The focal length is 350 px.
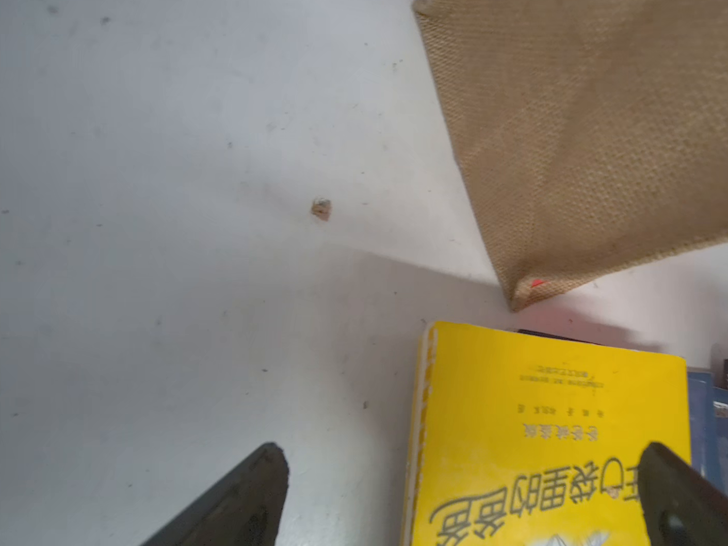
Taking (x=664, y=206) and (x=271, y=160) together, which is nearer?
(x=664, y=206)

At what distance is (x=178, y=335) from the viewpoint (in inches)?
6.79

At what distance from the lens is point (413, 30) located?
262 mm

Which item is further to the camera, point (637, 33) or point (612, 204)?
point (612, 204)

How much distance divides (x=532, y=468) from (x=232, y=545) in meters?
0.121

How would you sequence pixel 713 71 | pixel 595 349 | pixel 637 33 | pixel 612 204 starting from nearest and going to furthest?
pixel 713 71 < pixel 637 33 < pixel 612 204 < pixel 595 349

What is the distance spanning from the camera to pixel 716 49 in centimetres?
8.5

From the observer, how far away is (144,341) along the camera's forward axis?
6.65 inches

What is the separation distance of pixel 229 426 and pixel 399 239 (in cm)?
12.5

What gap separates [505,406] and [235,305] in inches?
5.32

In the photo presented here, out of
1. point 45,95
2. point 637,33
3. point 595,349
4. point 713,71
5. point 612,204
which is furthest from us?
point 45,95

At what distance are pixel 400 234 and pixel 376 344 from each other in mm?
65

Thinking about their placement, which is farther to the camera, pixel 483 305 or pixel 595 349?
pixel 483 305

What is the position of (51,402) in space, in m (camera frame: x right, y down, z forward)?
(-0.115, 0.047, 0.156)

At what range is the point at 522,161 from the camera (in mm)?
173

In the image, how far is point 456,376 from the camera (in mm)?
142

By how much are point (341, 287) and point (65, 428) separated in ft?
0.390

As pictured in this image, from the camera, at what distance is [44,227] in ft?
0.567

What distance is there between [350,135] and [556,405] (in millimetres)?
186

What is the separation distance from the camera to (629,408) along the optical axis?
15.9 cm

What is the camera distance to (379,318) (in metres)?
0.198

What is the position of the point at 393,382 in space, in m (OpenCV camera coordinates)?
(0.018, 0.057, 0.189)

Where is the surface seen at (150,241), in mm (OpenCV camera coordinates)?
(-94, -13, 181)
